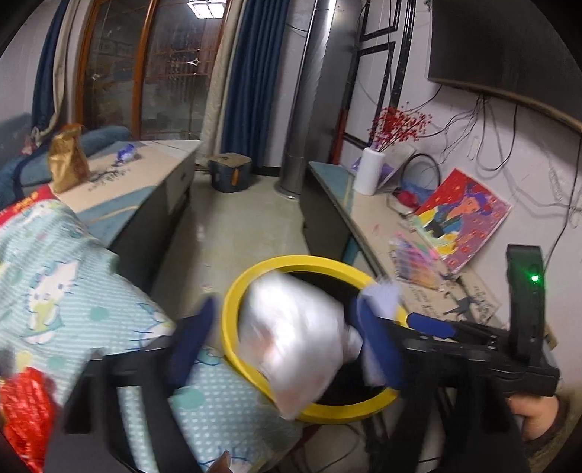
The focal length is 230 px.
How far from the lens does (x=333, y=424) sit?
6.48 inches

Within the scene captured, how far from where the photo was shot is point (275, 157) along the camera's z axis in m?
2.028

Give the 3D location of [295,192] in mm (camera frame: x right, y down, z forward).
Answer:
(39, -355, 1806)

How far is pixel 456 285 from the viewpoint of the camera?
1.717ft

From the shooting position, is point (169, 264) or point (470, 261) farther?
point (169, 264)

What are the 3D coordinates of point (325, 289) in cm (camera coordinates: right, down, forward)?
(6.1, 9.3, 39.4)

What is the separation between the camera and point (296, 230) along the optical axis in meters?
1.428

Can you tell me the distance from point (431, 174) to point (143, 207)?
1095 mm

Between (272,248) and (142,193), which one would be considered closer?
(142,193)

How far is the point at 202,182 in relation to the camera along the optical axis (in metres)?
1.774

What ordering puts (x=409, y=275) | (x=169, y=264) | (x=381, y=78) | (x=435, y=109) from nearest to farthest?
(x=409, y=275) < (x=435, y=109) < (x=169, y=264) < (x=381, y=78)

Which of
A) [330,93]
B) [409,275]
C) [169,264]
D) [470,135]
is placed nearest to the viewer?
[409,275]

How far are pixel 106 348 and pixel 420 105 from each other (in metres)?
1.276

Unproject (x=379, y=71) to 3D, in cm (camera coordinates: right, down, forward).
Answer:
(58.7, -108.6, 112.6)

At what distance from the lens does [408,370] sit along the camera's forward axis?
62mm

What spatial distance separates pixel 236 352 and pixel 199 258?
3.088ft

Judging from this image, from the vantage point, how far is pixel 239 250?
1.177 m

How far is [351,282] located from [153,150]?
1.240m

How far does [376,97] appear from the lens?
1215 millimetres

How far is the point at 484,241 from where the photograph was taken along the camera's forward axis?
50.8cm

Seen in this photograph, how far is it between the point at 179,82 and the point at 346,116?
1.612 m

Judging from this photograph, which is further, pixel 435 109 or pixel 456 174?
pixel 435 109

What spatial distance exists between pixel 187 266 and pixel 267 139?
1397 millimetres
